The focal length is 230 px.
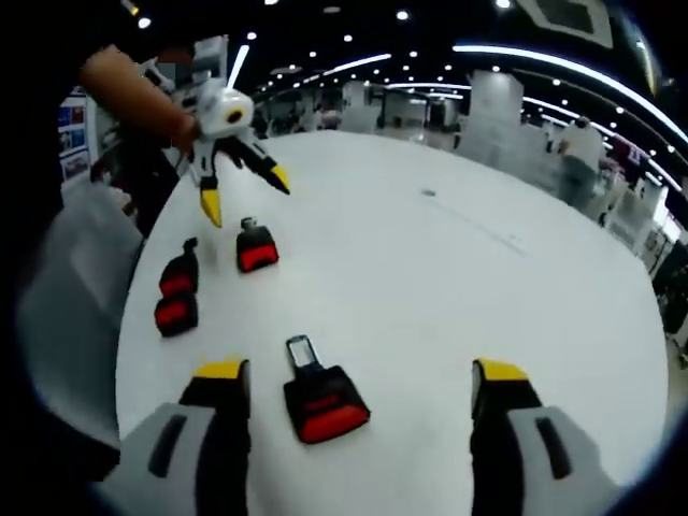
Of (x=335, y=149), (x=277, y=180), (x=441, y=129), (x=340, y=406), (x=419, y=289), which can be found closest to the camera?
(x=340, y=406)

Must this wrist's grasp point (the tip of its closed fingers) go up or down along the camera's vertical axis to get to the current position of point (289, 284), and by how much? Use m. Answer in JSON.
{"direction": "up", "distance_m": 0.038}

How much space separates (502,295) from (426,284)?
0.099 metres

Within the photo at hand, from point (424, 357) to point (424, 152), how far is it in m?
0.980

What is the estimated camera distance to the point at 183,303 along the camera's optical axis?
17.9cm

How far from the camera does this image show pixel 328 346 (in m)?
0.185

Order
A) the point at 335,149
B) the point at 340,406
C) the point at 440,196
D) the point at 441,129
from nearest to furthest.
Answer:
the point at 340,406, the point at 440,196, the point at 335,149, the point at 441,129

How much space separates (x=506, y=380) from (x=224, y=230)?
41.5cm

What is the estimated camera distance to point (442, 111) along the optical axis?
418.2 centimetres

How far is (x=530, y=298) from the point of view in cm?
21.7

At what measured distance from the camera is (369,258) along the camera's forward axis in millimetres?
281

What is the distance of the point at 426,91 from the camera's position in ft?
13.823

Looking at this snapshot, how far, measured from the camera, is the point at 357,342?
0.188 m

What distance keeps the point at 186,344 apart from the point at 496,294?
13.58 inches

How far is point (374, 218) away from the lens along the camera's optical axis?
0.365m

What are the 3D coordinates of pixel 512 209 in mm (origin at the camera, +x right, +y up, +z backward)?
(390, 131, -436)

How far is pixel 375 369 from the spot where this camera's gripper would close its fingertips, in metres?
0.051

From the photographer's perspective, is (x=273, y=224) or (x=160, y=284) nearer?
(x=160, y=284)

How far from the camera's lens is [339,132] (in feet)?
4.860

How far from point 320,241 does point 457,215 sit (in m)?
0.259

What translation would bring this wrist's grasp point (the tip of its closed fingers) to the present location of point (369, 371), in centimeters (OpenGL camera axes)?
(1.1, -2.4, -4.0)

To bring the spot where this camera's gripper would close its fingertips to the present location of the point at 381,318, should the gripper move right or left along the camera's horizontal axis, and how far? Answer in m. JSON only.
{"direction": "right", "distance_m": 0.024}

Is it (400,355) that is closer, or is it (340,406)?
(340,406)

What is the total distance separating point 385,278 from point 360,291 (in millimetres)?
34

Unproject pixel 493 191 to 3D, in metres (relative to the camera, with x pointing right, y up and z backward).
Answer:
(0.405, 0.202, -0.527)

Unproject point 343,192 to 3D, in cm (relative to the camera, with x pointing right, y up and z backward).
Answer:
(-1.6, 14.8, -46.1)

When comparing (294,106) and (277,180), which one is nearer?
(277,180)
